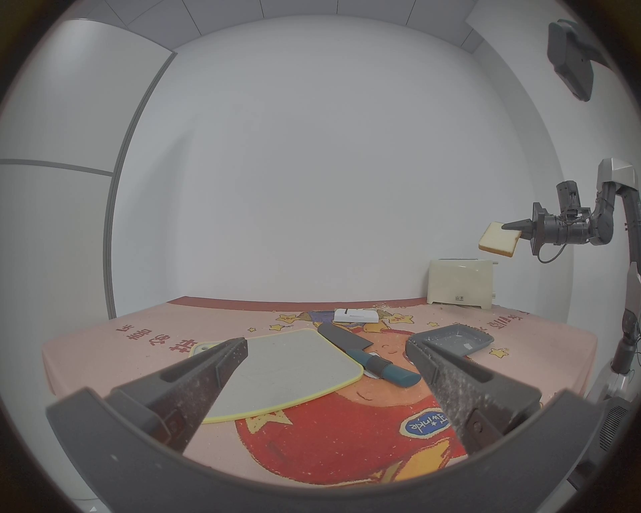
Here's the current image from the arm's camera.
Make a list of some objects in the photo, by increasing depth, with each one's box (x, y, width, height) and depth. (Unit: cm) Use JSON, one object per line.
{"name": "white cutting board", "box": [203, 329, 160, 94], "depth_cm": 22.6}
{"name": "gray tray", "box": [408, 324, 86, 33], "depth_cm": 27.2}
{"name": "knife with teal handle", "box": [318, 323, 104, 65], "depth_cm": 30.3}
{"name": "white box", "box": [334, 309, 45, 14], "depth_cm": 43.2}
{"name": "cream toaster", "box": [427, 259, 71, 50], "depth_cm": 45.8}

